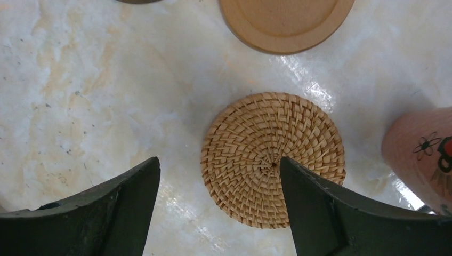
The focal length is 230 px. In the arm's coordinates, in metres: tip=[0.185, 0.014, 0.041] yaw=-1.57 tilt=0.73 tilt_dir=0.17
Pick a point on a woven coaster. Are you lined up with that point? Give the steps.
Woven coaster: at (273, 159)
Going straight down, the gripper lands at: (225, 151)
Error right in the picture ≈ 0.036 m
Error up in the picture ≈ -0.005 m
Picture right, in the arm's axes = (cos(yaw), sin(yaw)) = (cos(-1.57), sin(-1.57)) = (0.001, -1.000)
Picture up, in the arm's axes = (-sin(yaw), cos(yaw)) = (1.000, 0.001)
Move = error right × picture right + error up × picture up = 0.036 × (0.001, -1.000) + (-0.005) × (1.000, 0.001) = (-0.005, -0.036) m
Goal = tip + move = (0.185, 0.014) + (-0.005, -0.036) = (0.180, -0.022) m
Length of the move = √((-0.005)² + (-0.036)²) = 0.036 m
Lined up (within 0.02 m)? 0.036 ≥ 0.02, so no
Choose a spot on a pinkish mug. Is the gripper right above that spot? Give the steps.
Pinkish mug: at (424, 154)
Going straight down, the gripper lands at: (225, 151)
Error right in the picture ≈ 0.106 m
Error up in the picture ≈ 0.014 m
Picture right, in the arm's axes = (cos(yaw), sin(yaw)) = (cos(-1.57), sin(-1.57)) = (0.001, -1.000)
Picture up, in the arm's axes = (-sin(yaw), cos(yaw)) = (1.000, 0.001)
Move = error right × picture right + error up × picture up = 0.106 × (0.001, -1.000) + 0.014 × (1.000, 0.001) = (0.014, -0.106) m
Goal = tip + move = (0.185, 0.014) + (0.014, -0.106) = (0.199, -0.092) m
Length of the move = √(0.014² + (-0.106)²) = 0.107 m
Lined up (within 0.02 m)? 0.107 ≥ 0.02, so no
